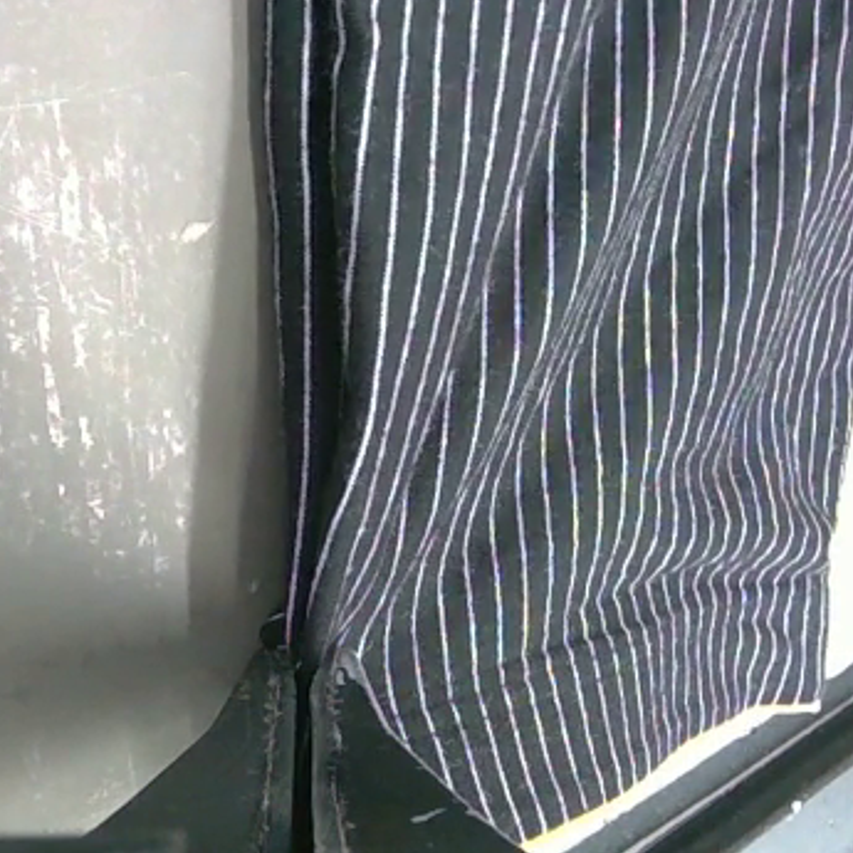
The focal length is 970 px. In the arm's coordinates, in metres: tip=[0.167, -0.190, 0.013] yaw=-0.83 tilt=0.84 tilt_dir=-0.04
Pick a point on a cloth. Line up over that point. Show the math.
Cloth: at (592, 199)
Where the gripper would land: (285, 661)
Offset right in the picture ≈ 0.054 m
Offset up in the picture ≈ 0.070 m
Picture right, in the arm's axes = (cos(yaw), sin(yaw)) = (cos(-0.83), sin(-0.83)) = (0.675, -0.738)
Picture up, in the arm's axes = (-sin(yaw), cos(yaw)) = (0.738, 0.675)
Move = offset right · picture right + offset up · picture up = 0.054 · (0.675, -0.738) + 0.070 · (0.738, 0.675) = (0.088, 0.007) m
Goal = tip + move = (0.167, -0.190) + (0.088, 0.007) = (0.255, -0.183) m
Length of the move = √(0.088² + 0.007²) = 0.088 m
Lined up already (within 0.02 m)? 0.088 ≥ 0.02, so no
